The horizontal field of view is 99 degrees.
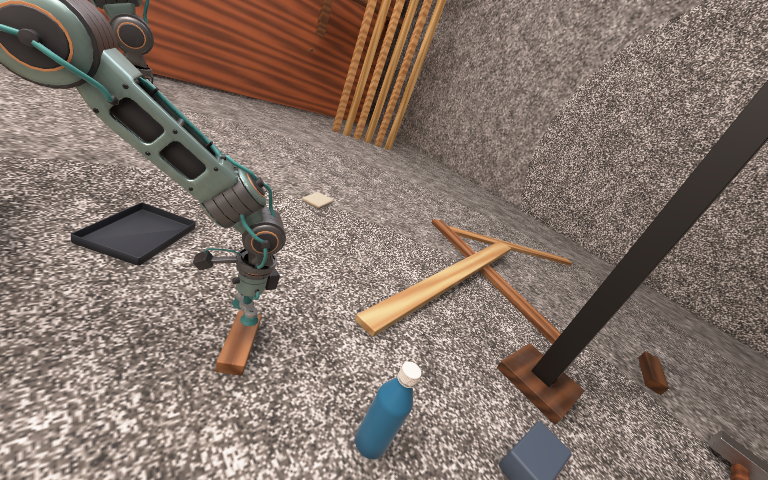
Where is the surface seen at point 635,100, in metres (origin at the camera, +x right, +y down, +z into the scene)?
(1.598, -0.886, 2.093)

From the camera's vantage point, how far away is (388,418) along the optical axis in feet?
1.720

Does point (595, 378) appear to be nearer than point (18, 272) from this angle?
No

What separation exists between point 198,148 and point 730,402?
1836mm

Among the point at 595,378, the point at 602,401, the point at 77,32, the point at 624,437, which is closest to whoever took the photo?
the point at 77,32

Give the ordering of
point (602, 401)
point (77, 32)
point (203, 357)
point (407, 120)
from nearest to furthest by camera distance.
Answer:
point (77, 32)
point (203, 357)
point (602, 401)
point (407, 120)

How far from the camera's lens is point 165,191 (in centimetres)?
107.5

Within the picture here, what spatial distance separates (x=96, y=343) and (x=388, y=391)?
521 mm

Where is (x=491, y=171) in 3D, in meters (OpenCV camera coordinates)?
(0.925, -0.589, 2.833)

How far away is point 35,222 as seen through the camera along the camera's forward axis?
2.523 ft

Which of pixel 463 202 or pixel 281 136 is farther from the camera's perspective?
pixel 463 202

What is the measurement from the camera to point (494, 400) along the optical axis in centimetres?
80.0

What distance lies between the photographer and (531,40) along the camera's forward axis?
253.3cm

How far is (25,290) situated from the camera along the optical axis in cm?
61.9

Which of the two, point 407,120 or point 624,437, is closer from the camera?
point 624,437

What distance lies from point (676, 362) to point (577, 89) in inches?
73.21

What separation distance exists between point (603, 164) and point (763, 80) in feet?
2.554

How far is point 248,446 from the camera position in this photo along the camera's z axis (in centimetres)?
52.8

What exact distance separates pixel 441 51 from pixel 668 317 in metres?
2.778

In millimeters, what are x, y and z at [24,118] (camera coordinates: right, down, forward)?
(-1260, -426, 1155)

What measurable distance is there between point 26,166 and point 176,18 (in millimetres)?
1734

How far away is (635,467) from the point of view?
2.546 ft

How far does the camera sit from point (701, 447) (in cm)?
92.4
